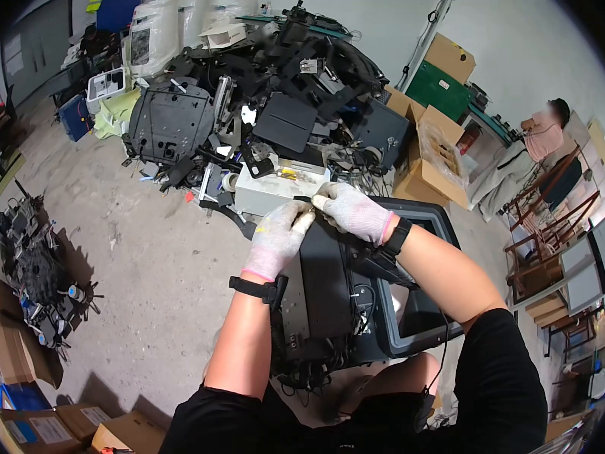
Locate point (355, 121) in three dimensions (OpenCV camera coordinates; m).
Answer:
(0.375, -0.747, 1.487)

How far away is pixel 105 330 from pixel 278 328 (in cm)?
80.3

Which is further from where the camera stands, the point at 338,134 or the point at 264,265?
the point at 338,134

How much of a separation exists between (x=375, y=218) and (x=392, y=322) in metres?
0.239

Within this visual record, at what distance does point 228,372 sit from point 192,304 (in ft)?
2.256

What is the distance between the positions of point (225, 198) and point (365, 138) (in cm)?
102.8

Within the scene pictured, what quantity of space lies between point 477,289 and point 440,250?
0.089 metres

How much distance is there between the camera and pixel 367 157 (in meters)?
1.428

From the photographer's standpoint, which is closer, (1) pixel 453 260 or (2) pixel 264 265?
(1) pixel 453 260

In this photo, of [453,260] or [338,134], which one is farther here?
[338,134]

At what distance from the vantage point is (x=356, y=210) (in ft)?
1.101

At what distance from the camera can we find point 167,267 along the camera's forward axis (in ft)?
2.987

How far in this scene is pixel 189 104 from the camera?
42.00 inches

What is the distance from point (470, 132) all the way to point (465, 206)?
1143 millimetres

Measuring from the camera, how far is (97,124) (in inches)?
47.41

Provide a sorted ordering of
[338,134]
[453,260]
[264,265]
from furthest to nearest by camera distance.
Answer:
[338,134] → [264,265] → [453,260]

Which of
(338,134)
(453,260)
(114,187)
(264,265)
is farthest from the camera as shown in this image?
(338,134)

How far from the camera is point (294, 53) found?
1.053 meters

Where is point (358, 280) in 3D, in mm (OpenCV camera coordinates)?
(113, 107, 453)

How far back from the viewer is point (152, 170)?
3.784 ft

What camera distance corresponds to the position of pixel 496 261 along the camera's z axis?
1396 millimetres

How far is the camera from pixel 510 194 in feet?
4.659

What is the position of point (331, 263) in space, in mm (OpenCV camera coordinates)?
(57, 70, 447)
